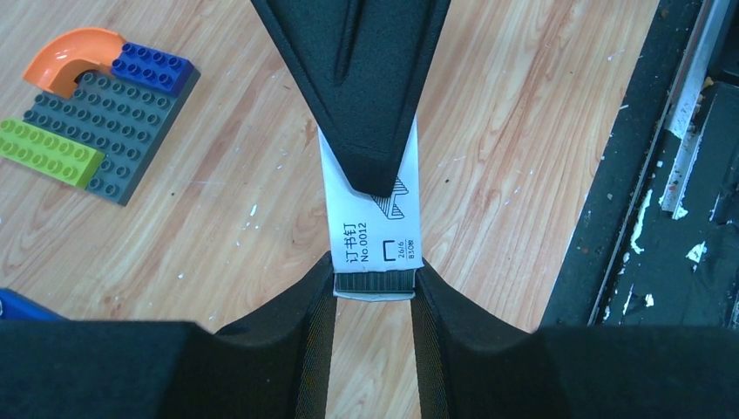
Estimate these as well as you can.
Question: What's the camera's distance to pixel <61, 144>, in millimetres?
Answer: 290mm

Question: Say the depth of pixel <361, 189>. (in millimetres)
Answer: 117mm

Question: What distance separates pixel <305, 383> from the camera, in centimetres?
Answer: 8.5cm

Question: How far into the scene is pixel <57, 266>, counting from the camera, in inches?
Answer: 11.3in

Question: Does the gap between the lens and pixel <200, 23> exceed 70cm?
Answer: No

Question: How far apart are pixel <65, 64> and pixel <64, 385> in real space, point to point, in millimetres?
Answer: 385mm

